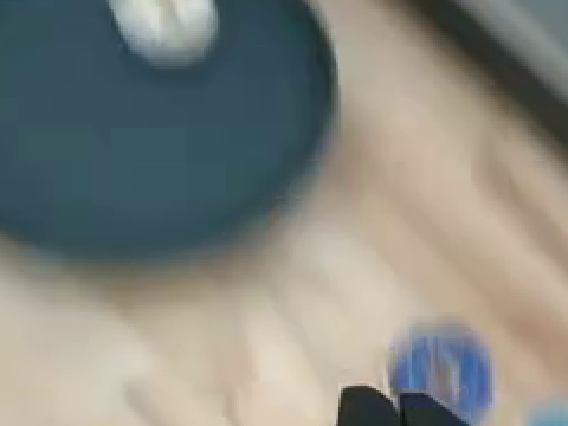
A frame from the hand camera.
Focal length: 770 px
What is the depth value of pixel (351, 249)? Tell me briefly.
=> 368 millimeters, roughly.
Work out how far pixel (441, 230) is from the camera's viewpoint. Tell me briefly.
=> Looks like 376 millimeters.
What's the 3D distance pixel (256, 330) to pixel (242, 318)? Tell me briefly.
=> Estimated: 8 millimeters.
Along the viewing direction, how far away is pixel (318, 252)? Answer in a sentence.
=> It's roughly 365 millimeters from the lens.
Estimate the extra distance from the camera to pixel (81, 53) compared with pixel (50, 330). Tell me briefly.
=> 57 millimeters, approximately.
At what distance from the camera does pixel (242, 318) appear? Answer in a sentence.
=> The depth is 347 millimeters.
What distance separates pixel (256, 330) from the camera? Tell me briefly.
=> Around 345 millimeters.
